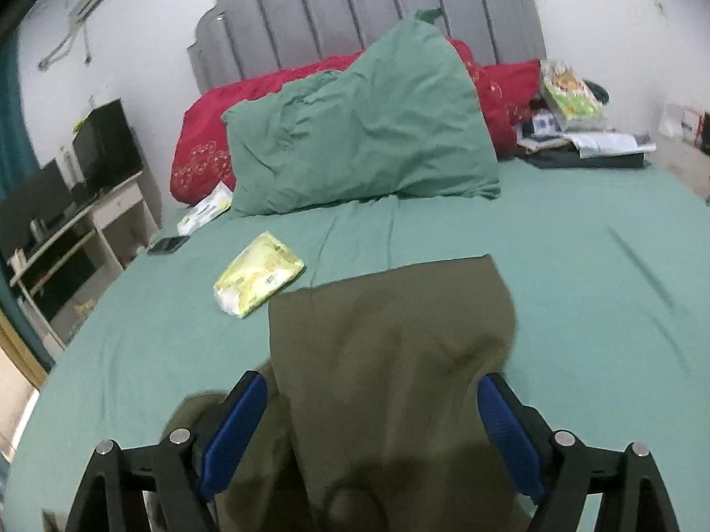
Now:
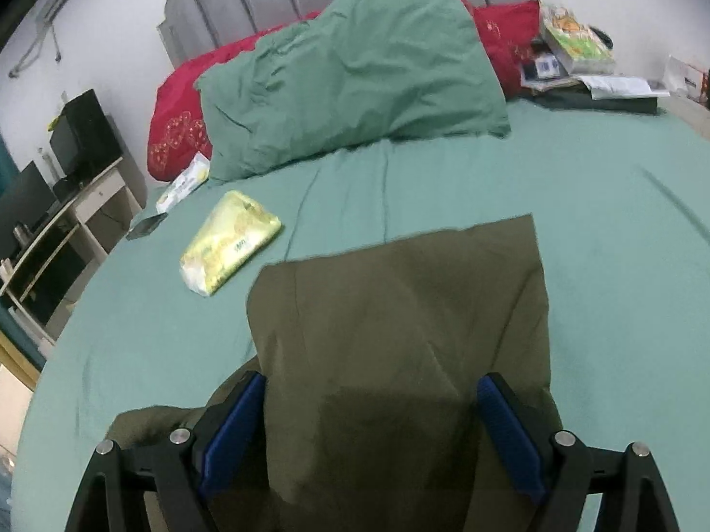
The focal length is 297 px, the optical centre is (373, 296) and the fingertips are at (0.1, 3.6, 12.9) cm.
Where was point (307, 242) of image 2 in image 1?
[323, 279]
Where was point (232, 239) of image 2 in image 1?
[262, 273]
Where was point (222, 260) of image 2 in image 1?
[254, 290]
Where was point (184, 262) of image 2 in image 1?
[220, 288]
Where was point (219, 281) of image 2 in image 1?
[251, 307]
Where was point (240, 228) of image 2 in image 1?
[270, 265]
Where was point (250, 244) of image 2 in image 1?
[278, 280]
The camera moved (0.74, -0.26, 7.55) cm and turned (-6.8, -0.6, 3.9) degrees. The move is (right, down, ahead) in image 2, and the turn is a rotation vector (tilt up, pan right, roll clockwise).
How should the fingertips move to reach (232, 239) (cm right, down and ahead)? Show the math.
Same point in image 1: (262, 273)
Lens distortion: too large to triangulate
Estimated depth ≈ 28.2 cm
Right of the camera ≈ -14.7 cm
Down from the camera ≈ -6.0 cm
Offset = (right, down, depth) − fingertips = (-14.7, -6.0, 28.2) − (0.1, 3.6, 12.9) = (-14.8, -9.6, 15.3) cm
Would closing now pinch that exact spot? no
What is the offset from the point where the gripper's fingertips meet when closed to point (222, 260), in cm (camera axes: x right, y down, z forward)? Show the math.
Same point in image 1: (254, 290)
Lens distortion: too large to triangulate
Estimated depth ≈ 27.4 cm
Right of the camera ≈ -15.3 cm
Down from the camera ≈ -3.7 cm
Offset = (right, down, depth) − fingertips = (-15.3, -3.7, 27.4) − (0.1, 3.6, 12.9) = (-15.4, -7.3, 14.5) cm
Would closing now pinch that exact spot? no
